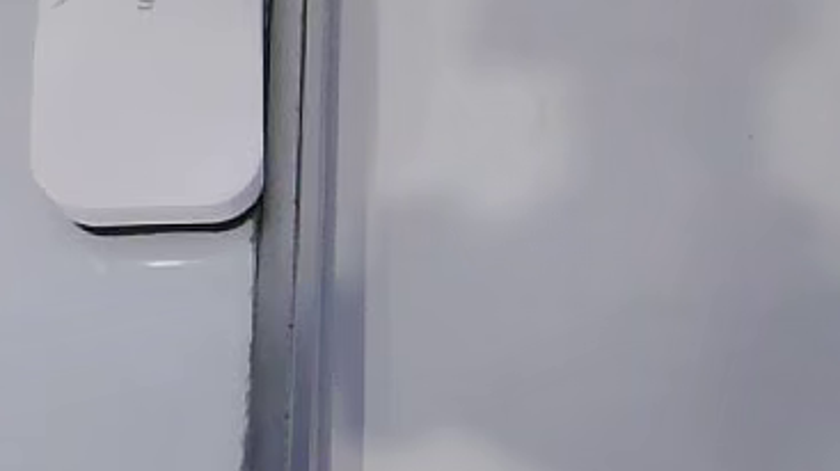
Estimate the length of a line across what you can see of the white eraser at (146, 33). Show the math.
True size ~ 6.4 cm
Endpoints: (38, 32), (264, 35)
Size in the image = sqrt((264 - 38)**2 + (35 - 32)**2) = 226 px
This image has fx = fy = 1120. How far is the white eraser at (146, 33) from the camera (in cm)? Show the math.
Distance from the camera = focal length * true size / size in the image = 1120 * 6.4 / 226 = 31.7 cm
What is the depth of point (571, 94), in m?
0.339
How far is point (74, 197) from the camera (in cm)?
29.7
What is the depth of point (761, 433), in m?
0.299
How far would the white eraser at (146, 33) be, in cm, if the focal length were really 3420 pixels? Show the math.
Distance from the camera = focal length * true size / size in the image = 3420 * 6.4 / 226 = 96.8 cm
